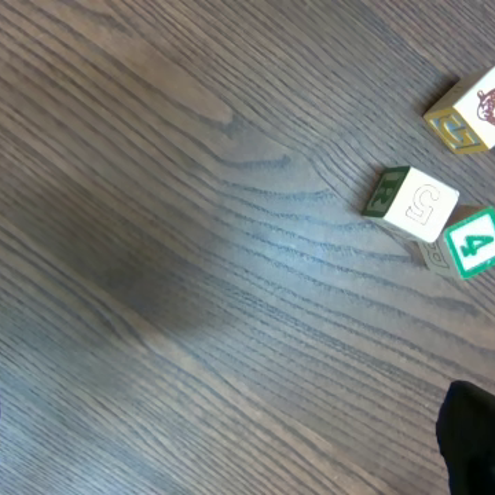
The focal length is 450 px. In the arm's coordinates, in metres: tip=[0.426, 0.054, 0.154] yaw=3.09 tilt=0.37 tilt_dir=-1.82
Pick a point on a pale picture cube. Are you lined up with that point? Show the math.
Pale picture cube: pixel (411, 204)
Where the gripper would land: (177, 283)
Gap right in the picture ≈ 0.117 m
Gap up in the picture ≈ 0.046 m
Picture right, in the arm's axes = (cos(yaw), sin(yaw)) = (cos(3.09), sin(3.09)) = (-0.999, 0.052)
Picture up, in the arm's axes = (-sin(yaw), cos(yaw)) = (-0.052, -0.999)
Move = gap right * picture right + gap up * picture up = 0.117 * (-0.999, 0.052) + 0.046 * (-0.052, -0.999) = (-0.119, -0.040) m
Target = tip + move = (0.426, 0.054) + (-0.119, -0.040) = (0.307, 0.014) m
Length of the move = sqrt((-0.119)^2 + (-0.040)^2) = 0.126 m
Lined up (within 0.02 m)? 0.126 >= 0.02, so no
